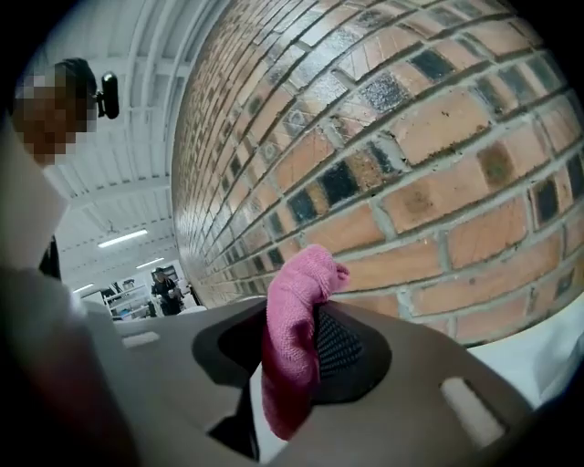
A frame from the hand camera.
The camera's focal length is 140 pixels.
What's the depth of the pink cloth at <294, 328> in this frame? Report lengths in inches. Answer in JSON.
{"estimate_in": 3.2}
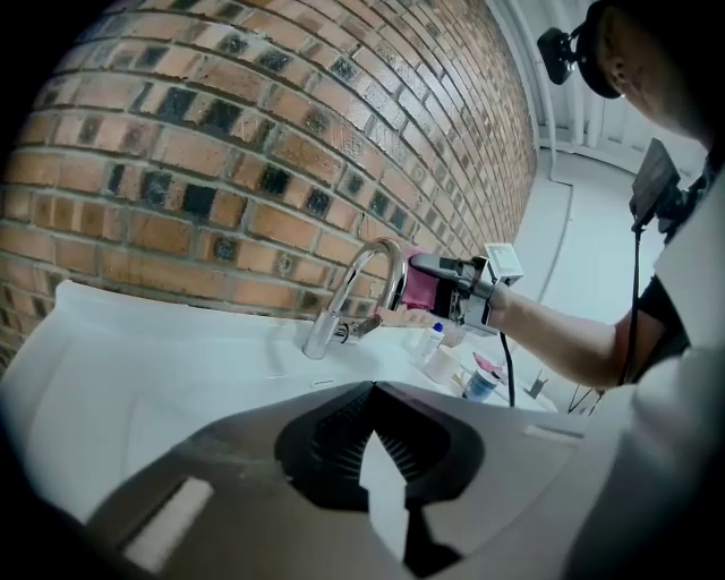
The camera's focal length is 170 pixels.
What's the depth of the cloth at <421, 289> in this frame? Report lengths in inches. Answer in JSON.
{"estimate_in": 10.8}
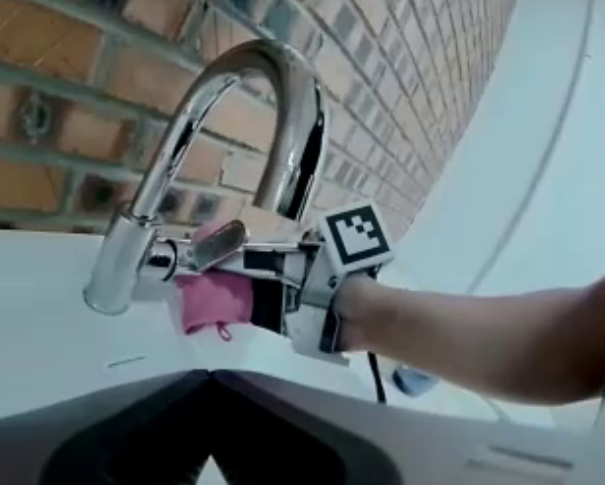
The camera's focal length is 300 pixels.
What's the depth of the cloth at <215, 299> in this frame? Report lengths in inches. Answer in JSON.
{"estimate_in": 11.8}
